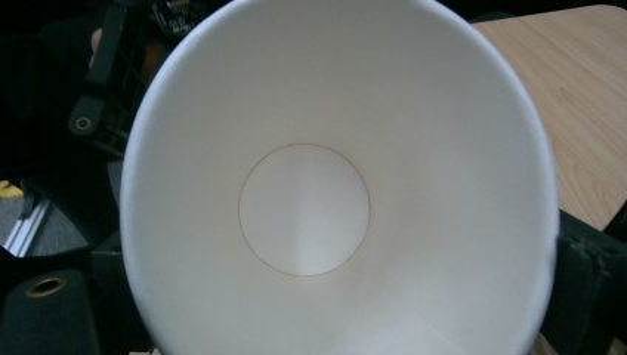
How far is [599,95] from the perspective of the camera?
0.327 m

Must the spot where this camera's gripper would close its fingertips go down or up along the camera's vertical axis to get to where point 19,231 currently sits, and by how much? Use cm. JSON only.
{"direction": "down", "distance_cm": 15.5}

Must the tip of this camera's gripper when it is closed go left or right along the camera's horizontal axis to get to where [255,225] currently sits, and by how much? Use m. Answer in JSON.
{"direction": "left", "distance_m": 0.028}

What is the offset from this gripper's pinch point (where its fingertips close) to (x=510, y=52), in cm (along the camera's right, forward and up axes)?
(23.2, 27.5, 15.8)

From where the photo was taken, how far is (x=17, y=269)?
298 mm

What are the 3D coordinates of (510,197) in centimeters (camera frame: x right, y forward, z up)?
(4.3, 7.0, -0.4)

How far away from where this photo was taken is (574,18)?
0.428 m

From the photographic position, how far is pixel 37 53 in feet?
0.782

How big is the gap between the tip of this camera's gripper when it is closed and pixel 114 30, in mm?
106

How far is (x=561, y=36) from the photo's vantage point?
404mm

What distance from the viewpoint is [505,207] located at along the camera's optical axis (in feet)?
0.233

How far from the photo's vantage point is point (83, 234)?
1.488 ft

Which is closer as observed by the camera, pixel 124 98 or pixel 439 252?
pixel 439 252

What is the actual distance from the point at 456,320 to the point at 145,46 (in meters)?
0.143

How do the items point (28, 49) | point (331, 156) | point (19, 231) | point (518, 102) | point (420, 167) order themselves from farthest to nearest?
point (19, 231) > point (28, 49) > point (331, 156) > point (420, 167) > point (518, 102)

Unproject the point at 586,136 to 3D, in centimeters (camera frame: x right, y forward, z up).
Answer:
(25.0, 29.1, 3.7)

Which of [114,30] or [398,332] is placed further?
[114,30]

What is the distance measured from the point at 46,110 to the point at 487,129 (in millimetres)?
307

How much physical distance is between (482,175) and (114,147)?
0.127 metres

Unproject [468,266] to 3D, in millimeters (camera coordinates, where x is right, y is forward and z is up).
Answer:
(37, 77, -22)

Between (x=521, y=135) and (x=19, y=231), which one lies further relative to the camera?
(x=19, y=231)

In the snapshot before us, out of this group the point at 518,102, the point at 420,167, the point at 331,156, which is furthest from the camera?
the point at 331,156

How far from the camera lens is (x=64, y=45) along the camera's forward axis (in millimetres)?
244

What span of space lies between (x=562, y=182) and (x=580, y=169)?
0.025 m

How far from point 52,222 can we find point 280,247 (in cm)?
117.4

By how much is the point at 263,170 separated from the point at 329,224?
0.096 ft

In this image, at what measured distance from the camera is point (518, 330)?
2.46 inches
